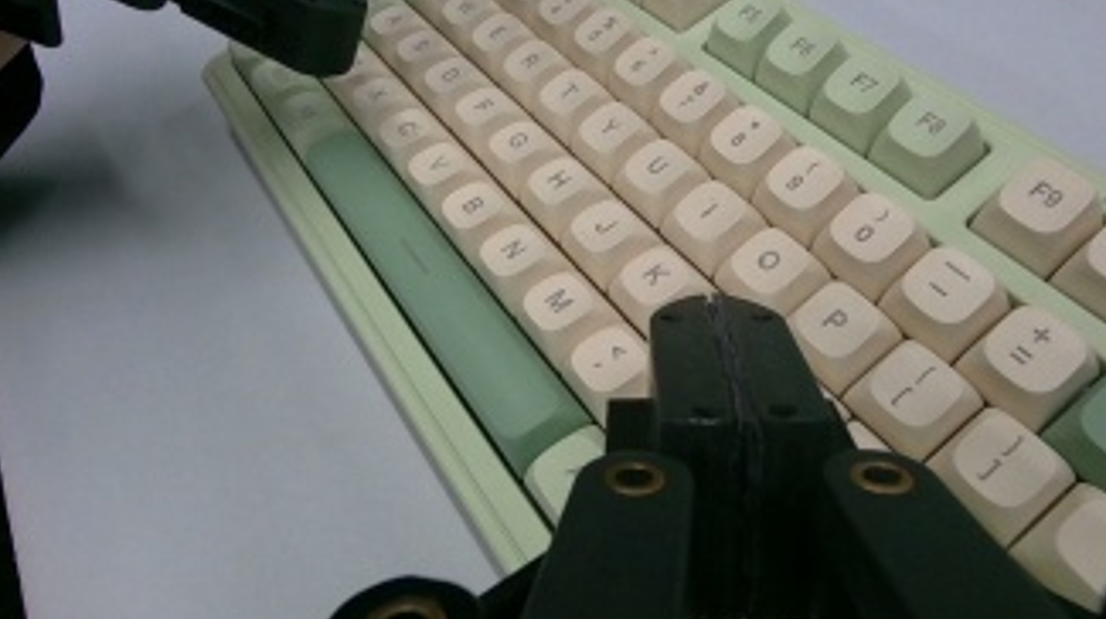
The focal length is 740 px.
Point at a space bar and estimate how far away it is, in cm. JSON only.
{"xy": [529, 413], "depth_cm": 14.5}
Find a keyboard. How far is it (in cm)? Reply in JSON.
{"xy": [604, 141], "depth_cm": 17.9}
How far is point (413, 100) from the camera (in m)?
0.21
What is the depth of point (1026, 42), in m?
0.22
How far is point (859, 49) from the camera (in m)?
0.18
